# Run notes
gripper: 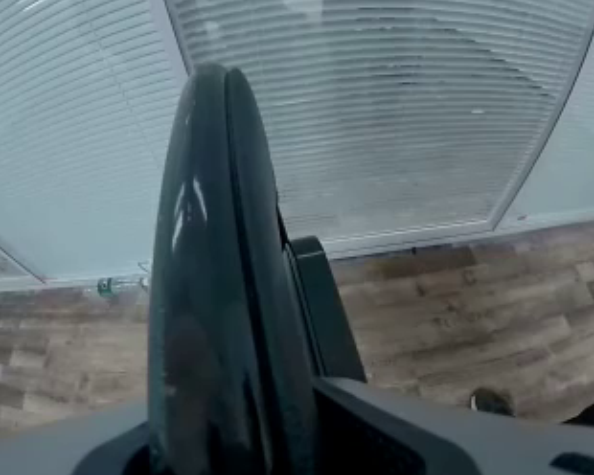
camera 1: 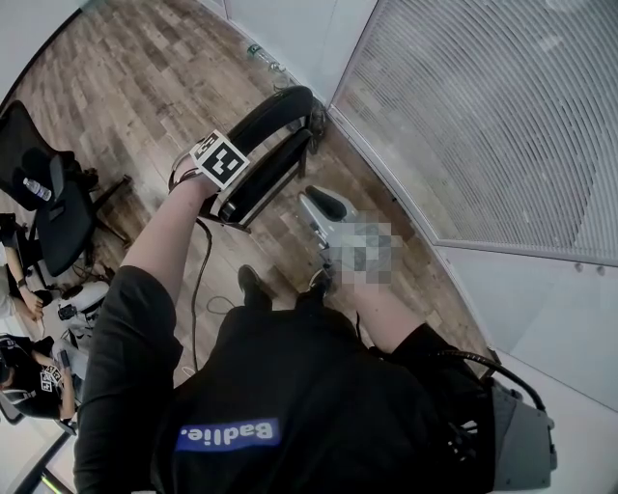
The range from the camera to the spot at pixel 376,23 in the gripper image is 57.1cm.
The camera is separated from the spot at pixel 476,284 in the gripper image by 114.1cm.
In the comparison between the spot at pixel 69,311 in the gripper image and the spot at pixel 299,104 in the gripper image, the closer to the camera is the spot at pixel 299,104 in the gripper image.
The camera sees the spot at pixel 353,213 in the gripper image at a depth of 110.2cm.
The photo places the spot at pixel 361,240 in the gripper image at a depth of 122.5cm.
